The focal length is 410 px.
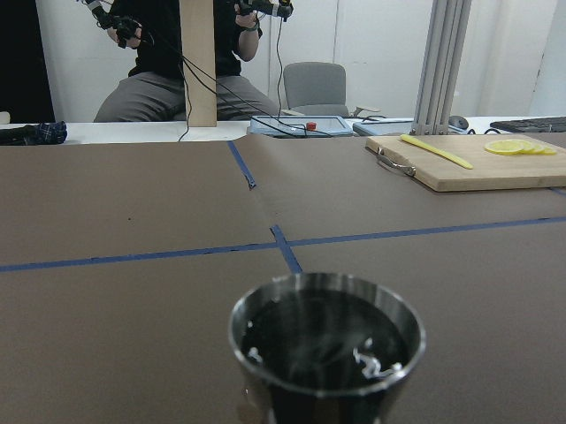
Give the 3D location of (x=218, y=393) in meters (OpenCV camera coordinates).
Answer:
(-0.036, 0.100, 0.228)

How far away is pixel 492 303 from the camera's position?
0.31m

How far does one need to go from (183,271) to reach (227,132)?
0.97 metres

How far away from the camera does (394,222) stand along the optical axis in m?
0.45

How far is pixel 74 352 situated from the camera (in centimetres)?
25.3

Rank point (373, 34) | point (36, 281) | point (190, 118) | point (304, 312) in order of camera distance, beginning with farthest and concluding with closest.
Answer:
point (373, 34) > point (190, 118) > point (36, 281) > point (304, 312)

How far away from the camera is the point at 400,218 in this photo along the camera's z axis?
45.3 centimetres

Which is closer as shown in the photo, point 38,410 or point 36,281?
point 38,410

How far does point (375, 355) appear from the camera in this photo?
0.613 feet

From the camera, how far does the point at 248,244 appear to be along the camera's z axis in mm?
388

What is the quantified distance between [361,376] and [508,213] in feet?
1.25

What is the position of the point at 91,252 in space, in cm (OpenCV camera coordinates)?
(-17.0, 3.4, 36.5)

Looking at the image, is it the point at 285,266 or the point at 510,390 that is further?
the point at 285,266

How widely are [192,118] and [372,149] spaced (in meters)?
0.76

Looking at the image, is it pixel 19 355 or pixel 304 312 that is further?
pixel 19 355

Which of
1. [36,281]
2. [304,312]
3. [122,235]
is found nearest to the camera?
[304,312]

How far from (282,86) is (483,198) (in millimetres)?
2264

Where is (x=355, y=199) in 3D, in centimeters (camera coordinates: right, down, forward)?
(8.7, -1.8, 50.2)

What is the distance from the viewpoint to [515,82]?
7.953 ft

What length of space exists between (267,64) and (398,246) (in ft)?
7.80

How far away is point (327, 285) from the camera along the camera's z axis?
211mm

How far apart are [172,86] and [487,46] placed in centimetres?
206.6

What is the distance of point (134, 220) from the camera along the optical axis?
1.399 ft
